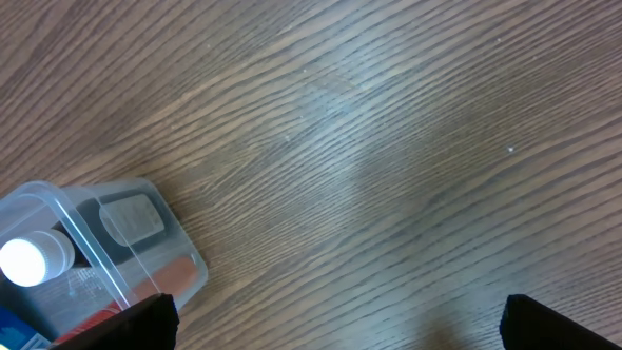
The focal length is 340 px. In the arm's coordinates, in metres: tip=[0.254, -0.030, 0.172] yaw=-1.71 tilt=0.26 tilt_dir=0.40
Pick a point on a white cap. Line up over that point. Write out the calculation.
White cap: at (38, 253)
Where the gripper would land: (367, 186)
Offset right in the image ≈ -0.182 m
Offset up in the image ≈ -0.024 m
Image right, in the arm's axes = (cos(yaw), sin(yaw)) = (cos(-1.71), sin(-1.71)) = (-0.139, -0.990)
Image up, in the arm's axes = (-sin(yaw), cos(yaw)) = (0.990, -0.139)
Move = offset right × image right + offset up × image up = -0.182 × (-0.139, -0.990) + (-0.024) × (0.990, -0.139) = (0.002, 0.184) m
New position = tip + move = (0.254, -0.030) + (0.002, 0.184) = (0.256, 0.154) m
Distance to move = √(0.002² + 0.184²) = 0.184 m
Lined up already (within 0.02 m)? 0.184 ≥ 0.02, so no
